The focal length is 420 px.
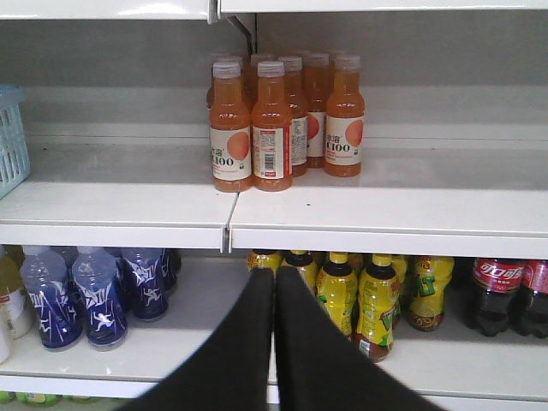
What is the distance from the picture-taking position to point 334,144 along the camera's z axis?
28.01 inches

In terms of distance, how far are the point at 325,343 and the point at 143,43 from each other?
33.25 inches

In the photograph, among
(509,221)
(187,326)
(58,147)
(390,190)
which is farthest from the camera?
(58,147)

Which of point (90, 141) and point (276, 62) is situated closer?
point (276, 62)

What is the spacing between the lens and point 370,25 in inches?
30.74

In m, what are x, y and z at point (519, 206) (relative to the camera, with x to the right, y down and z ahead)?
(0.357, 0.022, 0.617)

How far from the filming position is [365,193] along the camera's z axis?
0.665 metres

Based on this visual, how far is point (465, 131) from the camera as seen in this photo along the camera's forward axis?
838 millimetres

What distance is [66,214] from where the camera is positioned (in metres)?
0.615

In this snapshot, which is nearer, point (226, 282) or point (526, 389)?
point (526, 389)

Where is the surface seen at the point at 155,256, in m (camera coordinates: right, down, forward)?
(-0.222, 0.122, 0.805)

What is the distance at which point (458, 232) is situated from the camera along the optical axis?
55.8cm

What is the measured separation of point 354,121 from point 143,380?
55.5cm

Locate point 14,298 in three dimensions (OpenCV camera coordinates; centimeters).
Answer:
(-46.1, 19.1, 76.5)

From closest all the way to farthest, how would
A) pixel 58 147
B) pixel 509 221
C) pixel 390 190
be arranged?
1. pixel 509 221
2. pixel 390 190
3. pixel 58 147

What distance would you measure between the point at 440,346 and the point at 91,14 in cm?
74.5

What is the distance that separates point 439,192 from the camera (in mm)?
667

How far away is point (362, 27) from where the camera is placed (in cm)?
78.4

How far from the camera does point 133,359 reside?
75.3cm

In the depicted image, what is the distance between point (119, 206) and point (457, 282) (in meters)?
0.669

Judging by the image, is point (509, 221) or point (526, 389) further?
point (526, 389)

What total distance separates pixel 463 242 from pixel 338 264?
200mm

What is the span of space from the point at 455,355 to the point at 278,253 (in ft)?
1.163
